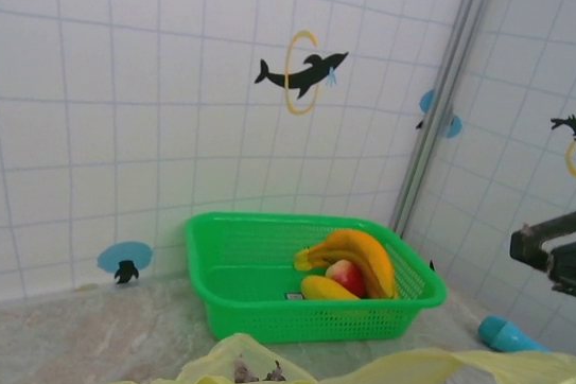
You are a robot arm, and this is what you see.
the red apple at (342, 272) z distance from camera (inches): 27
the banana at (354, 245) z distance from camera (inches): 28
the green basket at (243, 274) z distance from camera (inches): 29
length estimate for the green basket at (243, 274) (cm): 37
